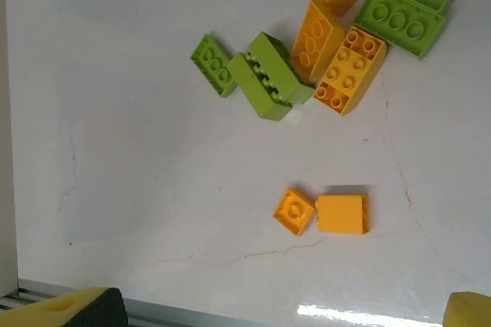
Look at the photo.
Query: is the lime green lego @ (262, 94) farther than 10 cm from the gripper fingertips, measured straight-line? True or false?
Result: true
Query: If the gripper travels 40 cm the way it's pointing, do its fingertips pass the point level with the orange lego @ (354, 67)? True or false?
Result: true
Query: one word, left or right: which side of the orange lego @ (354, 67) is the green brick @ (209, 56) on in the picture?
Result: left
